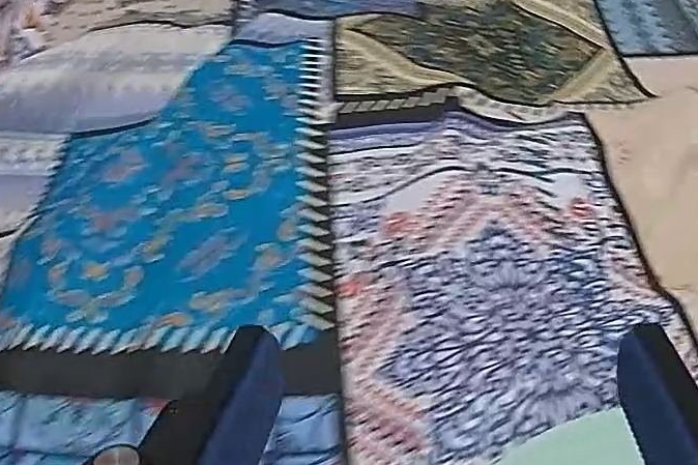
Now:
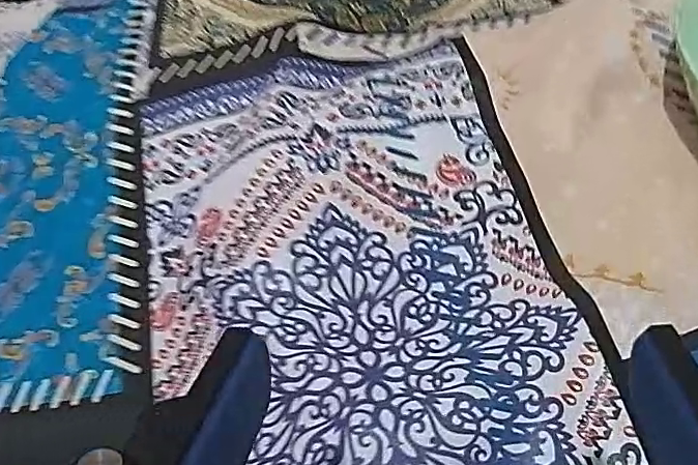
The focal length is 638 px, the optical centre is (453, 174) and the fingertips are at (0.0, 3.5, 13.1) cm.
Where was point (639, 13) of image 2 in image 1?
out of view
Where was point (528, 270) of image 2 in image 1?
[634, 281]
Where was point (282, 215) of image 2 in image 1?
[459, 222]
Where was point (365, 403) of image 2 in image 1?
[526, 352]
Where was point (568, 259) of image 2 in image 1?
[662, 276]
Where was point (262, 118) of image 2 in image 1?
[437, 152]
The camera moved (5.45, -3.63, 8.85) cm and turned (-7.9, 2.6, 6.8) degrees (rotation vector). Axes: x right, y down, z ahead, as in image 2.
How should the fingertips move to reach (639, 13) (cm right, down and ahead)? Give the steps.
Same point in image 1: out of view, so can't triangulate
Depth ≈ 32.1 cm
Right of the camera ≈ 9.9 cm
Down from the camera ≈ -8.5 cm
Offset = (right, down, depth) - fingertips = (9.9, -8.5, 32.1) - (0.0, 3.5, 13.1) = (9.9, -12.0, 19.0) cm
Between the fingers? no
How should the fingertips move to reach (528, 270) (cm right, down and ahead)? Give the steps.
Same point in image 1: (634, 281)
Lens distortion: small
With the camera's turn undone = (634, 281) rotated by (7.9, -2.6, -6.8) degrees = (607, 172)
Parallax in y = 172 - 270 = -98 px
Pixels from centre = 172 - 174 = -2 px
Depth = (focal length · move down - pixels from centre · move ahead) / parallax = (638 · (-3.63) - (-2) · 8.85) / (-98) = (-2315.94 - (-17.7)) / (-98) = -2298.24 / (-98) = 23.5 cm
Right of the camera = (x - centre x) · depth / focal length = (528 - 453) · 23.5 / 638 = 2.8 cm
Down from the camera = (y - centre y) · depth / focal length = (270 - 174) · 23.5 / 638 = 3.5 cm
Offset = (right, down, depth) - fingertips = (2.8, 3.5, 23.5) - (0.0, 3.5, 13.1) = (2.8, 0.0, 10.4) cm
Between the fingers? no
